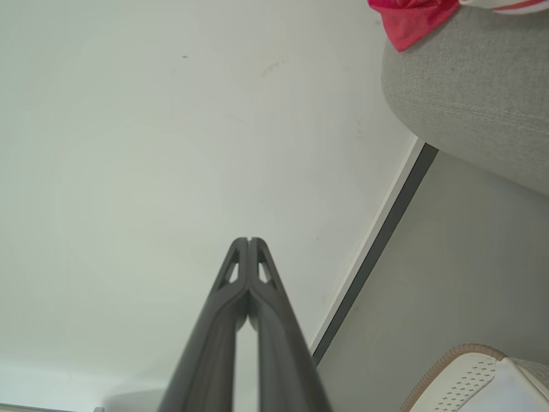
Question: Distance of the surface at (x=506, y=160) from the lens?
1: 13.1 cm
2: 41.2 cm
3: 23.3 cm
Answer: 3

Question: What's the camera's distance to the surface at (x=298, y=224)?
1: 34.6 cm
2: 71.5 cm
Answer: 2

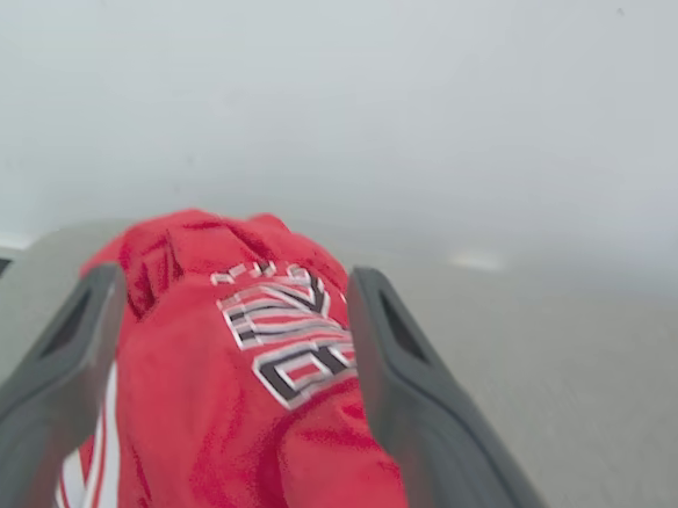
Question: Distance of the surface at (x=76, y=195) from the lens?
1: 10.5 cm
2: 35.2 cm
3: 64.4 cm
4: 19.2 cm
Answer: 3

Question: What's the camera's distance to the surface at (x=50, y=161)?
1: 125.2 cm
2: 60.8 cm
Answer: 2

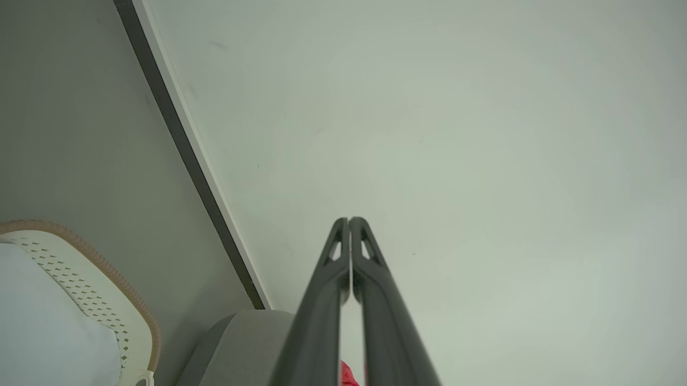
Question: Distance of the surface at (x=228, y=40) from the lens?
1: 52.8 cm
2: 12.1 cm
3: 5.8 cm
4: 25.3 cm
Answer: 1

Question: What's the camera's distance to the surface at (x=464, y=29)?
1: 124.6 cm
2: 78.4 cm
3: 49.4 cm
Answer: 3

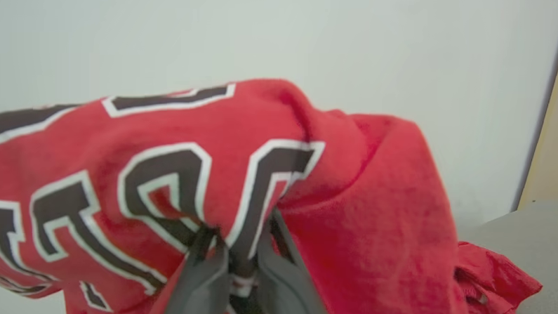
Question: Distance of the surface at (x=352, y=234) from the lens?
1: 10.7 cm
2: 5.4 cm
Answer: 1

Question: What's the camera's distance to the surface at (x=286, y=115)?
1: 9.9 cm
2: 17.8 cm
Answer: 1

